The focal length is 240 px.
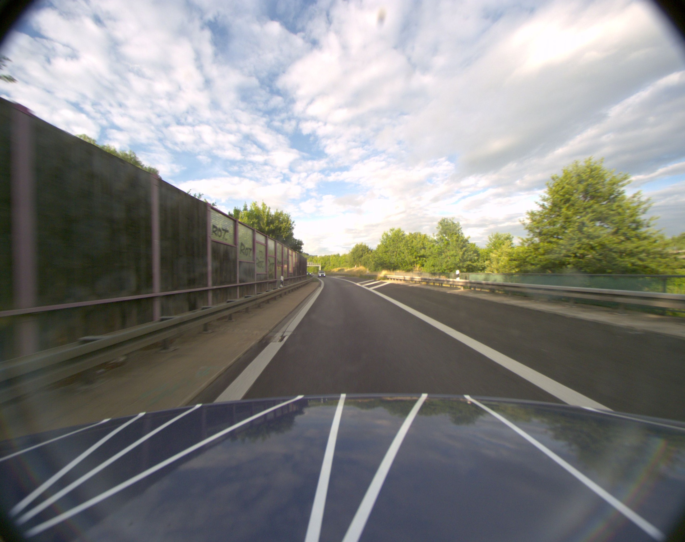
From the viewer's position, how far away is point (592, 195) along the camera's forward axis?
11.8 m

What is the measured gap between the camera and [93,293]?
3.63m

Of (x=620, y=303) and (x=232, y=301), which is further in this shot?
(x=232, y=301)

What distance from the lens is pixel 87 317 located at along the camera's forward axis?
3.54 m

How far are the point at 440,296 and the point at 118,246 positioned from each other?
37.4ft

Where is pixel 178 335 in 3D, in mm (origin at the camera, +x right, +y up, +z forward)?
(-2974, -1103, 4333)

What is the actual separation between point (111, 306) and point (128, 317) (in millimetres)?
393

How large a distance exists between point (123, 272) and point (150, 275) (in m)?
0.61

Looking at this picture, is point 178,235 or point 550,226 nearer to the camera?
point 178,235

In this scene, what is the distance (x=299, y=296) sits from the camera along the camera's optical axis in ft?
49.6

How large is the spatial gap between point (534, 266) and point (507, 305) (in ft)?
18.0

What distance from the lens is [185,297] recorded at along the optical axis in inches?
221

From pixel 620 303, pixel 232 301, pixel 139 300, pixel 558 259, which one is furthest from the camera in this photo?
pixel 558 259

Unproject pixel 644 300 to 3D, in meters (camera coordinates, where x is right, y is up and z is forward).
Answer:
(6.86, -0.61, 5.48)

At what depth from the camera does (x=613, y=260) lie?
10529mm

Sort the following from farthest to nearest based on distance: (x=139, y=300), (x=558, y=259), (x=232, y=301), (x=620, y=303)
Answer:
(x=558, y=259)
(x=232, y=301)
(x=620, y=303)
(x=139, y=300)

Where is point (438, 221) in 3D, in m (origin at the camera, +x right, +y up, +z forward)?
(13.24, 7.29, 33.63)

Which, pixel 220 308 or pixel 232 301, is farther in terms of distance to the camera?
pixel 232 301

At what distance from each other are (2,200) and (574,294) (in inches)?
456

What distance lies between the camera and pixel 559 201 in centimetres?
1152

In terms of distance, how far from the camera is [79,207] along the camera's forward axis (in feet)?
11.3

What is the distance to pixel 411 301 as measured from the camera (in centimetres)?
1051

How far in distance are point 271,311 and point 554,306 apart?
391 inches
